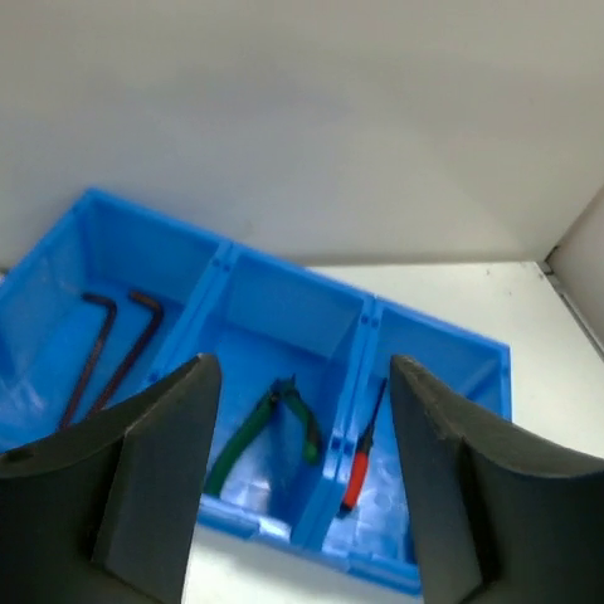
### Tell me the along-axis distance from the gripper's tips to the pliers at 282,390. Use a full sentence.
The pliers at 282,390 lies ahead of the gripper tips, along the gripper axis, by 166 mm.

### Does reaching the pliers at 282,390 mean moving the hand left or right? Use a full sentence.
Relative to the gripper, the pliers at 282,390 is on the left.

